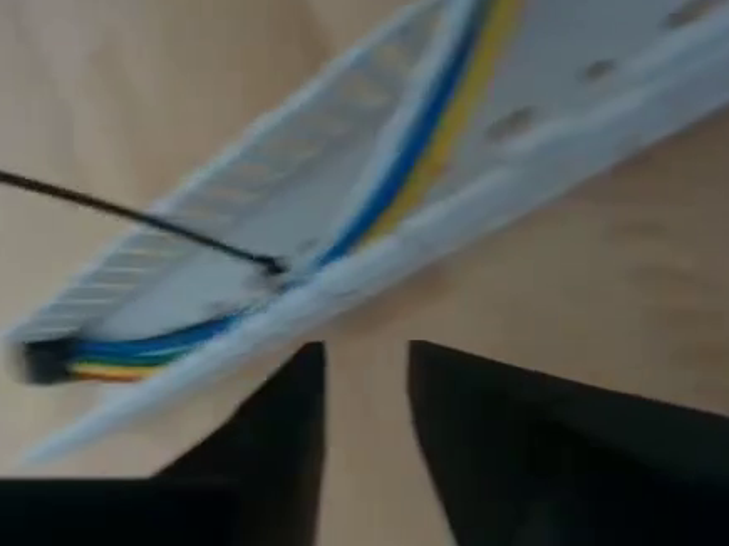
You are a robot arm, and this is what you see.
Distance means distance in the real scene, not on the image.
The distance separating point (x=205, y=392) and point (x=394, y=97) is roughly 0.132 m.
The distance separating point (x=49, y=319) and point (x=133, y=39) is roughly 0.131 m.
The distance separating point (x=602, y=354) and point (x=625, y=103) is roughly 0.065 m.
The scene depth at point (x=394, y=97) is 0.165 m.
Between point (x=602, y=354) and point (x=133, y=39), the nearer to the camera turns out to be point (x=602, y=354).
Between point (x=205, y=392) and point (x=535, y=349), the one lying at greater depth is point (x=205, y=392).
